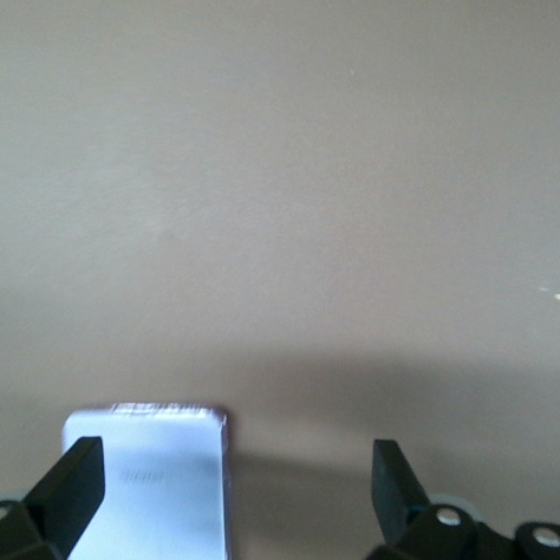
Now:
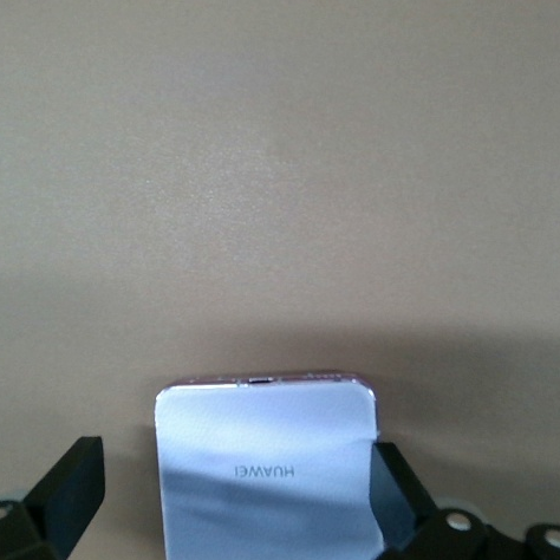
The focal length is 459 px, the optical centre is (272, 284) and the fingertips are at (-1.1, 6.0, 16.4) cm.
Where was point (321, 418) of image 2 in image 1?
[181, 441]
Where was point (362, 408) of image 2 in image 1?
[211, 434]
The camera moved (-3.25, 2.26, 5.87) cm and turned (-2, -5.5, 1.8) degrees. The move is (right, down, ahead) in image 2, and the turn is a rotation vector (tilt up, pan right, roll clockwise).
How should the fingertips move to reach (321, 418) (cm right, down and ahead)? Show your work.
In image 1: (181, 441)
Lens distortion: small
Without the rotation = (181, 441) rotated by (2, 5.5, -1.8) degrees = (231, 423)
Shift in x = 231 − 321 = -90 px
Pixels from centre = 231 − 272 = -41 px
Depth = (focal length × move right − pixels from centre × move ahead) ÷ shift = (459 × (-3.25) − (-41) × 5.87) ÷ (-90) = (-1491.75 − (-240.67)) ÷ (-90) = -1251.08 ÷ (-90) = 13.9 cm
Right of the camera = (x − centre x) × depth ÷ focal length = (321 − 272) × 13.9 ÷ 459 = 1.5 cm
Down from the camera = (y − centre y) × depth ÷ focal length = (418 − 284) × 13.9 ÷ 459 = 4.1 cm
Offset = (right, down, depth) − fingertips = (1.5, 4.1, 13.9) − (-1.1, 6.0, 16.4) = (2.6, -1.9, -2.5) cm
Between the fingers? no
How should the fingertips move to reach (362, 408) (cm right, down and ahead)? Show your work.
In image 1: (211, 434)
Lens distortion: small
Without the rotation = (211, 434) rotated by (2, 5.5, -1.8) degrees = (260, 417)
Shift in x = 260 − 362 = -102 px
Pixels from centre = 260 − 272 = -12 px
Depth = (focal length × move right − pixels from centre × move ahead) ÷ shift = (459 × (-3.25) − (-12) × 5.87) ÷ (-102) = (-1491.75 − (-70.44)) ÷ (-102) = -1421.31 ÷ (-102) = 13.9 cm
Right of the camera = (x − centre x) × depth ÷ focal length = (362 − 272) × 13.9 ÷ 459 = 2.7 cm
Down from the camera = (y − centre y) × depth ÷ focal length = (408 − 284) × 13.9 ÷ 459 = 3.8 cm
Offset = (right, down, depth) − fingertips = (2.7, 3.8, 13.9) − (-1.1, 6.0, 16.4) = (3.8, -2.2, -2.5) cm
Between the fingers? no
